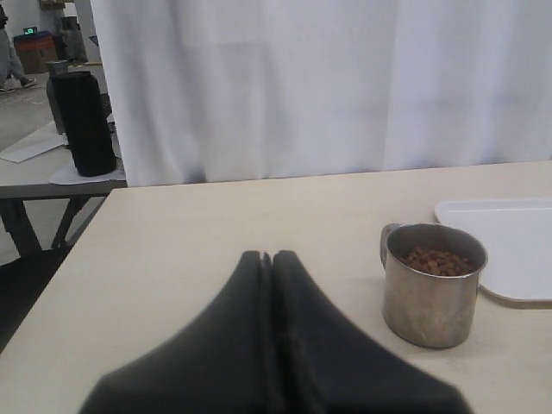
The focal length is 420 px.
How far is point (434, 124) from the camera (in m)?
0.670
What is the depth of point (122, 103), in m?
0.636
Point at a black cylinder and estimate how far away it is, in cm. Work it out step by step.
Pixel: (85, 121)
Edges: (71, 71), (98, 175)
Size in the image = sqrt((98 - 71)^2 + (175 - 71)^2) = 107 px
True size: about 18.5 cm
Depth = focal length * true size / size in the image = 420 * 18.5 / 107 = 72.6 cm
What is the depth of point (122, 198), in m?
0.676
